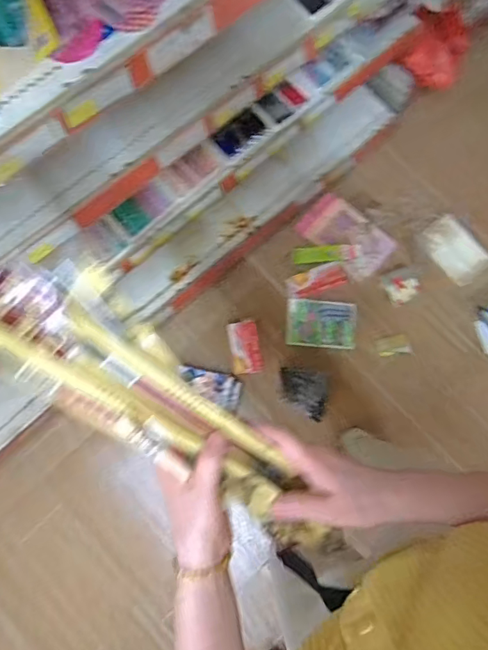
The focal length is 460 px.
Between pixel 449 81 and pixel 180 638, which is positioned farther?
pixel 449 81

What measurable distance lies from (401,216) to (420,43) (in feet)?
1.733

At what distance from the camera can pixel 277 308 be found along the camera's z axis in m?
1.470

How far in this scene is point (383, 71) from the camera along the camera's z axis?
4.531ft

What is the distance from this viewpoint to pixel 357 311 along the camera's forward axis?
1.423m

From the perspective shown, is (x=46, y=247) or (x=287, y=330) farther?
(x=287, y=330)

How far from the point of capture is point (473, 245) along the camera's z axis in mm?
1456

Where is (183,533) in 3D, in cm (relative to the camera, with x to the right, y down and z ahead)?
(-5.0, 17.4, 38.2)

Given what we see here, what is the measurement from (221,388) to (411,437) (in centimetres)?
57.4

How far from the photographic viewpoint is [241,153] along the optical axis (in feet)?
3.449

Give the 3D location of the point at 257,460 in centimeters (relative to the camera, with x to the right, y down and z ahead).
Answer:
(1.2, 12.3, 41.7)

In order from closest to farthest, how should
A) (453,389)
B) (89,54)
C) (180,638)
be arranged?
1. (180,638)
2. (89,54)
3. (453,389)

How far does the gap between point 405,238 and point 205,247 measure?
65.6 centimetres

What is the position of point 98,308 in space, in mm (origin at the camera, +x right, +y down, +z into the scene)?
(-117, -13, 371)

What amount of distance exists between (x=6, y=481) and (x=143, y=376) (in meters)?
1.140

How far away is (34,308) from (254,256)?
1.110m

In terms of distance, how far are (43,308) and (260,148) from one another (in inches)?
33.93

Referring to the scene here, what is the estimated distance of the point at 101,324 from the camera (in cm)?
37.0

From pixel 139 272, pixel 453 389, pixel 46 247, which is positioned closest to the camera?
pixel 46 247

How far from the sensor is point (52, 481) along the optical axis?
1314 millimetres

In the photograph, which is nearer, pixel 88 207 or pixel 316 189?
pixel 88 207

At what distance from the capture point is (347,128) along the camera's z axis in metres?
1.475

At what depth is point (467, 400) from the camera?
4.680 ft
